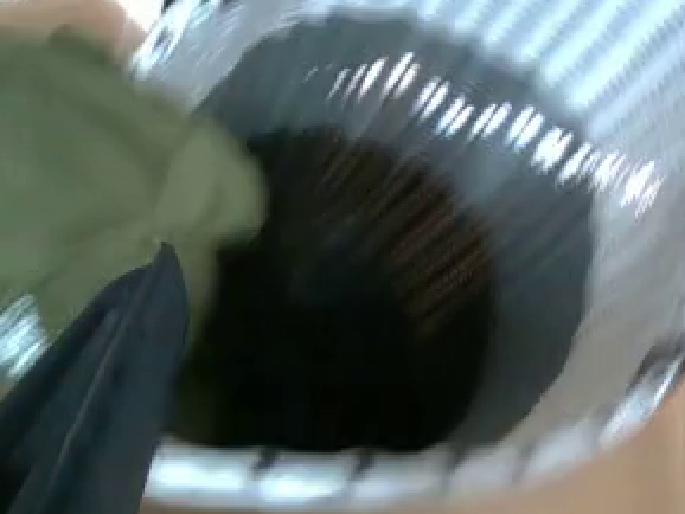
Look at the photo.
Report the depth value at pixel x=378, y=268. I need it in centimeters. 82.6 centimeters
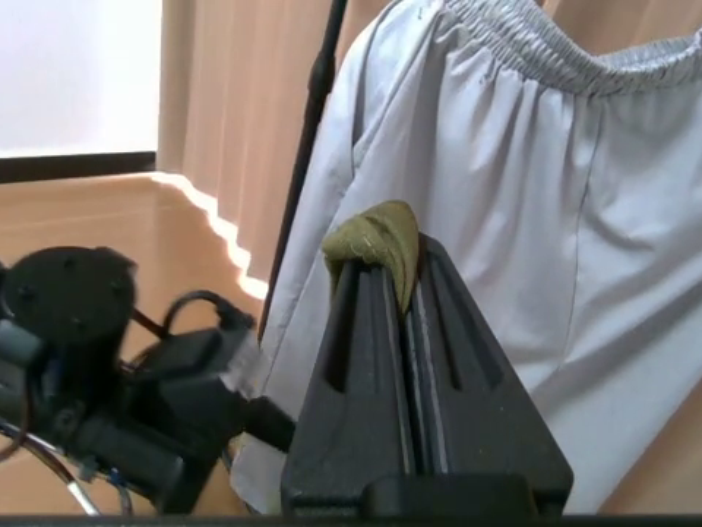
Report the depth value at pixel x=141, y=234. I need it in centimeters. 158.9 centimeters
